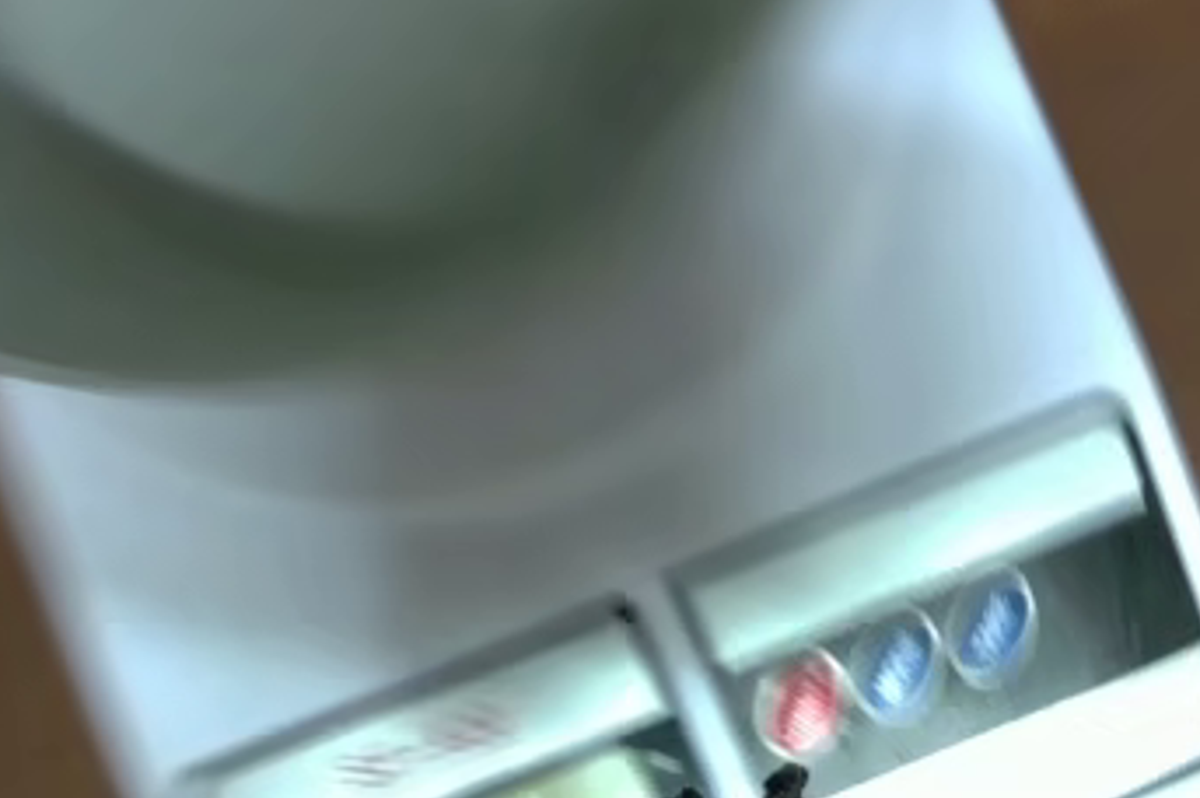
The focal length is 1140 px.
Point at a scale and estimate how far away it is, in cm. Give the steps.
Position in the image: (757, 519)
Endpoints: (100, 733), (1115, 295)
Span in pixels = sqrt((1115 - 100)^2 + (733 - 295)^2) = 1105 px
Real span: about 15.4 cm
Distance = focal length * real span / span in pixels = 1140 * 15.4 / 1105 = 15.9 cm
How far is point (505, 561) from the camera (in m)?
0.157
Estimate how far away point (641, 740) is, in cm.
15.9
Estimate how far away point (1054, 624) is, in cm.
16.2
